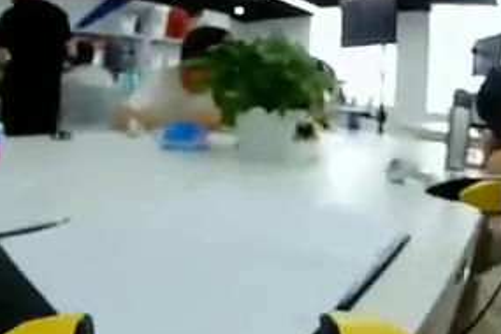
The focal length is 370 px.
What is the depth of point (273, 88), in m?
0.823
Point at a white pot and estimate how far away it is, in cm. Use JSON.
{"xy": [266, 132], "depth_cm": 90.1}
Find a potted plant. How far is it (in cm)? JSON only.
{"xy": [271, 85], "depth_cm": 82.0}
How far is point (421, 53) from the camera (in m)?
4.568
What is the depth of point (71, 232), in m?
0.384
